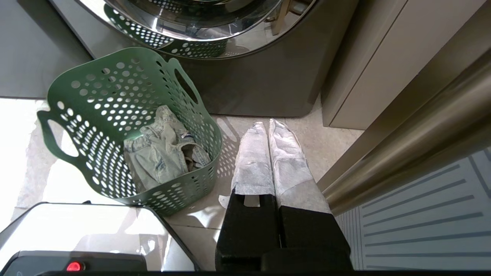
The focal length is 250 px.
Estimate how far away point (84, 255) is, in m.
0.469
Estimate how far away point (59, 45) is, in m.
0.687
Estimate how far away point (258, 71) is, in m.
0.652
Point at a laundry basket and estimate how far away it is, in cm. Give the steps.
Position in the image: (96, 88)
Opposite edges: (88, 62), (177, 211)
Size in the image = √((177 − 88)² + (211 − 62)²) = 174 px
Physical size ≈ 44.2 cm
Distance from the camera = focal length × physical size / size in the image = 250 × 44.2 / 174 = 63.5 cm
